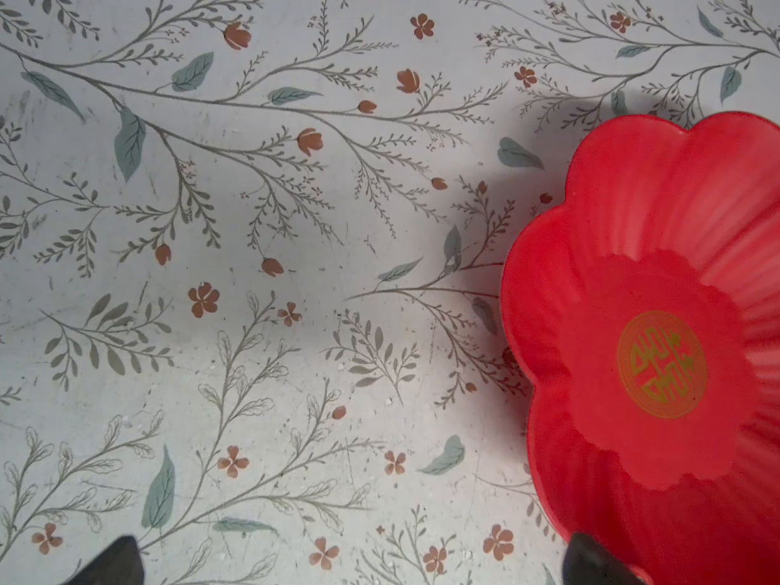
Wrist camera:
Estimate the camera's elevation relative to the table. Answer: About 22.9 cm.
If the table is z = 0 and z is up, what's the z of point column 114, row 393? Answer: About 0.0 cm.
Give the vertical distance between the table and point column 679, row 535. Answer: About 1.7 cm.
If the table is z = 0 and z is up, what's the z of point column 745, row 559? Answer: About 2.8 cm.
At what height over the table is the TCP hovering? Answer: About 12.8 cm.
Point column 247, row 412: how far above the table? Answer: About 0.0 cm.
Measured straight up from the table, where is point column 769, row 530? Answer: About 2.1 cm.
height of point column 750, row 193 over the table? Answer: About 3.1 cm.
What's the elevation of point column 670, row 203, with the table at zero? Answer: About 1.9 cm.
